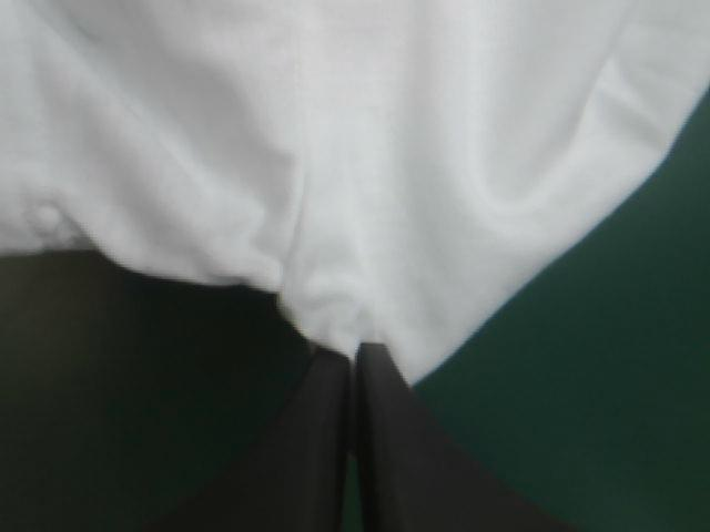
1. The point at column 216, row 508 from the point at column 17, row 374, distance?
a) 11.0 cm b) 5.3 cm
a
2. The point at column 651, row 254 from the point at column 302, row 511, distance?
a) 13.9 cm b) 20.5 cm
a
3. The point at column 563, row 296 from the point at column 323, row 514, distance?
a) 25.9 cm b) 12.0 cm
b
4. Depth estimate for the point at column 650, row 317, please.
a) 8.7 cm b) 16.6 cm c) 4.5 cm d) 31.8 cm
b
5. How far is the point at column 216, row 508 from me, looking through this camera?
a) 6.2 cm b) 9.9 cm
a
